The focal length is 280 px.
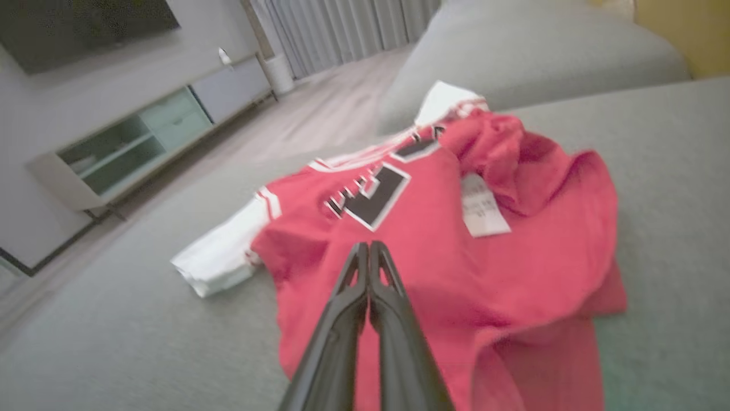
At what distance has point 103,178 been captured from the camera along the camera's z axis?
5.453 ft

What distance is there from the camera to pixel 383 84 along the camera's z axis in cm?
212.5

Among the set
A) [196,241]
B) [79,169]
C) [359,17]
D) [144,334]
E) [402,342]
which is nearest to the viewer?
[402,342]

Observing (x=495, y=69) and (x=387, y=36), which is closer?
(x=495, y=69)

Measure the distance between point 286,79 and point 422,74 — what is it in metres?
3.08

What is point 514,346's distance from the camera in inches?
4.97

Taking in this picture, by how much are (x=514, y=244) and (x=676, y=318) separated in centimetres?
7.5

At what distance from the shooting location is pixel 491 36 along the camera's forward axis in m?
0.67

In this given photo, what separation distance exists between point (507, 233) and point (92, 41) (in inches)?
108.18

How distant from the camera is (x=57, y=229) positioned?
1.63m

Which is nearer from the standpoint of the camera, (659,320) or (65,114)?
(659,320)

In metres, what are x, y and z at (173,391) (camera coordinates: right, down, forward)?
(-0.131, 0.111, 0.186)

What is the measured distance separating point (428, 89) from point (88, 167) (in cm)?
204.5

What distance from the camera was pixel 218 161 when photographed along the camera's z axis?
6.474 ft

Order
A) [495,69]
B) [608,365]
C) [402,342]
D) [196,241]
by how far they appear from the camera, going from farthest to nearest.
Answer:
1. [495,69]
2. [196,241]
3. [608,365]
4. [402,342]

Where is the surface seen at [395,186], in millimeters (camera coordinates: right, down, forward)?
(19, -27, 181)

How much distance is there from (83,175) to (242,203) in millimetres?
1911

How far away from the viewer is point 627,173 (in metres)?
0.18

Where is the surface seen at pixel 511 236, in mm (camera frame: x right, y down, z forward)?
(89, 5, 170)

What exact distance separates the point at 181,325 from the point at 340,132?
1506 mm

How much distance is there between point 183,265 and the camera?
274 millimetres

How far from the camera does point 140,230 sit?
44.0cm
